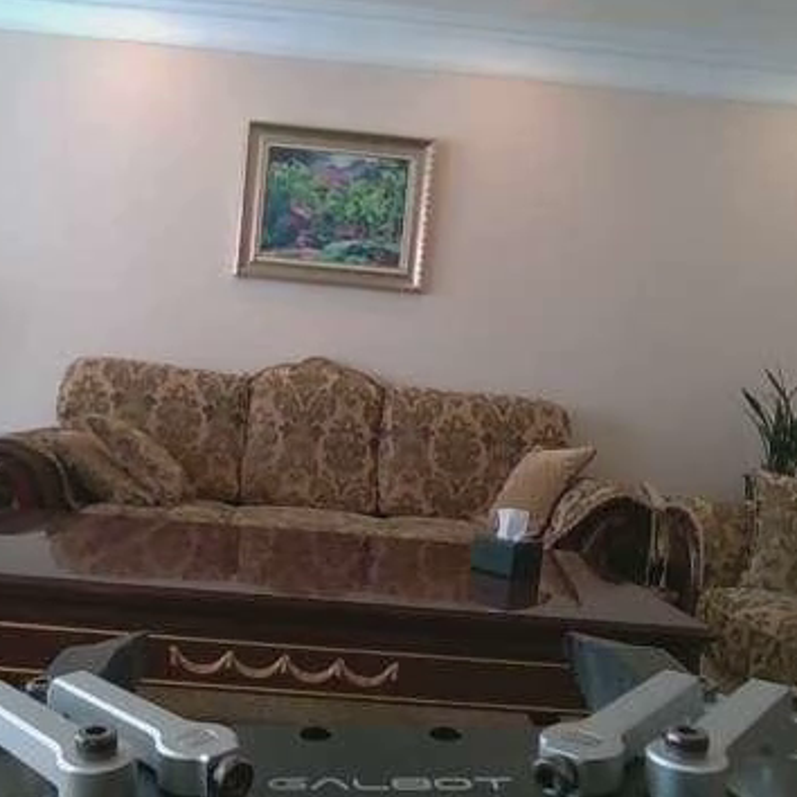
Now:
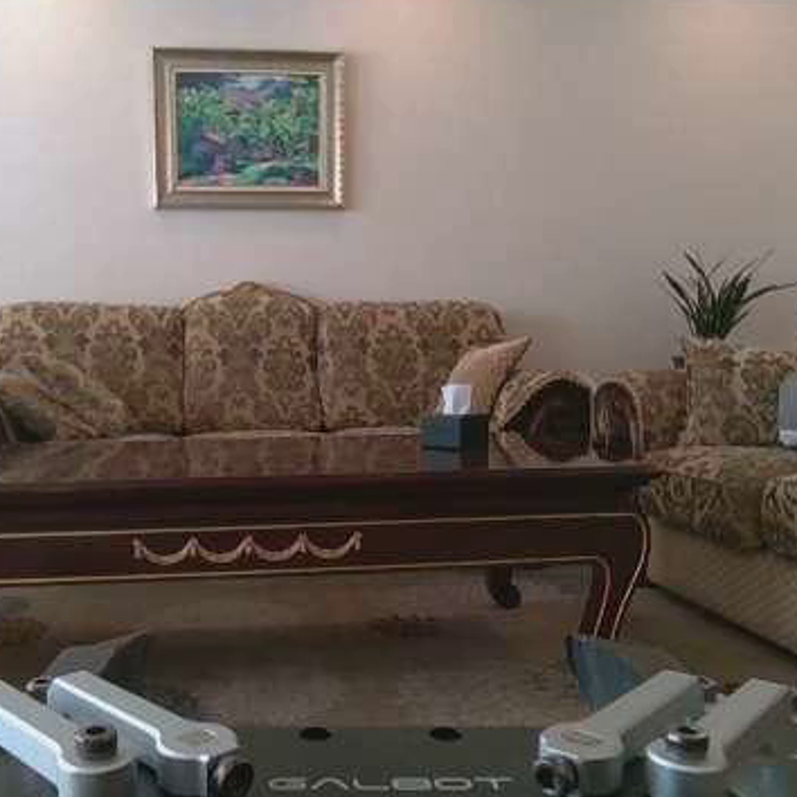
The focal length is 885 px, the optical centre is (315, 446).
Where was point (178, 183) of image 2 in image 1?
[260, 253]
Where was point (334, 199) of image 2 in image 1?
[412, 282]
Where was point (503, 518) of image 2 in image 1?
[545, 665]
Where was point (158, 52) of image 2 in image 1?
[254, 126]
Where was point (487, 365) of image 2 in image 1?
[549, 471]
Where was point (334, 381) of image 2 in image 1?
[393, 466]
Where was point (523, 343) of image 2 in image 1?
[588, 452]
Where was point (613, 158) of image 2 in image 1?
[700, 267]
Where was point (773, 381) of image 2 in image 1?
out of view
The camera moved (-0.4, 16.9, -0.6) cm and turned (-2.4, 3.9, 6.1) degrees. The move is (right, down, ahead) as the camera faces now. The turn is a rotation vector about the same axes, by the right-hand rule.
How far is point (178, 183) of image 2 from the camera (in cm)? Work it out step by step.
Match in image 1: (260, 253)
Lens distortion: small
With the camera's turn undone = (260, 253) rotated by (2.4, -3.9, -6.1) degrees = (176, 223)
Disparity in y = 223 - 183 = 40 px
Pixels from centre = 223 - 446 = -223 px
Depth = (focal length * move down - pixels from centre * move ahead) / disparity = (885 * 16.9 - (-223) * (-0.6)) / 40 = (14956.5 - 133.8) / 40 = 14822.7 / 40 = 370.6 cm
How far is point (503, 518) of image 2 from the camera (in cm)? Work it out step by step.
Match in image 1: (545, 665)
Lens distortion: small
With the camera's turn undone = (545, 665) rotated by (2.4, -3.9, -6.1) degrees = (499, 601)
Disparity in y = 601 - 518 = 83 px
Pixels from centre = 601 - 446 = 155 px
Depth = (focal length * move down - pixels from centre * move ahead) / disparity = (885 * 16.9 - 155 * (-0.6)) / 83 = (14956.5 - (-93)) / 83 = 15049.5 / 83 = 181.3 cm
